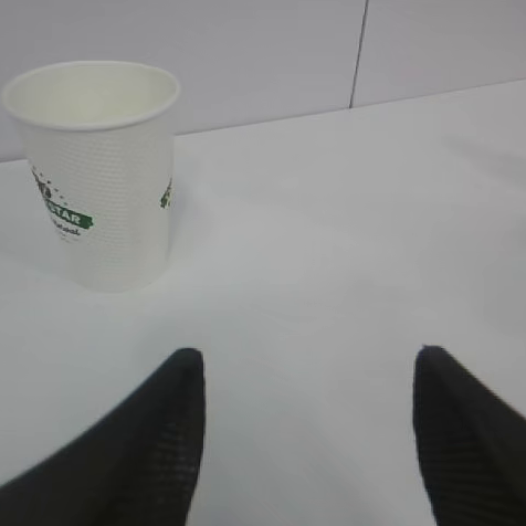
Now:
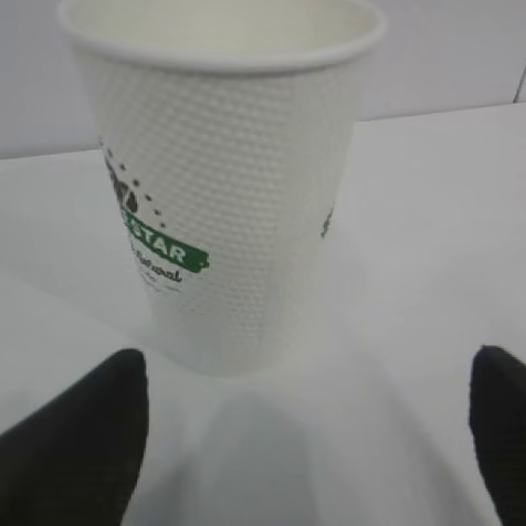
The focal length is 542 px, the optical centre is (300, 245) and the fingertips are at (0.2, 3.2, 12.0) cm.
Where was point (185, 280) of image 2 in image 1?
[81, 233]
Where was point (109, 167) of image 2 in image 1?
[34, 174]
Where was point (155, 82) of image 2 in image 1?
[52, 135]
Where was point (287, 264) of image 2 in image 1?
[140, 222]
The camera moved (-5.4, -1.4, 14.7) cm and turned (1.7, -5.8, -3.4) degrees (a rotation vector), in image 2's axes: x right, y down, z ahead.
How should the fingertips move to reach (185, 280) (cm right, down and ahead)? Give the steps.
Same point in image 1: (81, 233)
Lens distortion: too large to triangulate
Depth by eye ≈ 16.2 cm
Right of the camera = (x - centre x) × depth / focal length = (185 - 300) × 16.2 / 542 = -3.4 cm
Down from the camera = (y - centre y) × depth / focal length = (280 - 245) × 16.2 / 542 = 1.0 cm
Offset = (right, down, depth) - fingertips = (-3.4, 1.0, 16.2) - (0.2, 3.2, 12.0) = (-3.6, -2.2, 4.2) cm
Between the fingers? no
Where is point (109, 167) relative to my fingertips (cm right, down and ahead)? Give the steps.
Same point in image 1: (34, 174)
Lens distortion: small
With the camera's turn undone = (34, 174) rotated by (-1.7, 5.8, 3.4) degrees = (104, 180)
Shift in y = 180 - 167 = 13 px
Pixels from centre = 180 - 245 = -65 px
Depth = (focal length × move down - pixels from centre × move ahead) / shift = (542 × (-1.4) - (-65) × 14.7) / 13 = (-758.8 - (-955.5)) / 13 = 196.7 / 13 = 15.1 cm
Right of the camera = (x - centre x) × depth / focal length = (109 - 300) × 15.1 / 542 = -5.3 cm
Down from the camera = (y - centre y) × depth / focal length = (167 - 245) × 15.1 / 542 = -2.2 cm
Offset = (right, down, depth) - fingertips = (-5.3, -2.2, 15.1) - (0.2, 3.2, 12.0) = (-5.5, -5.4, 3.1) cm
Between the fingers? no
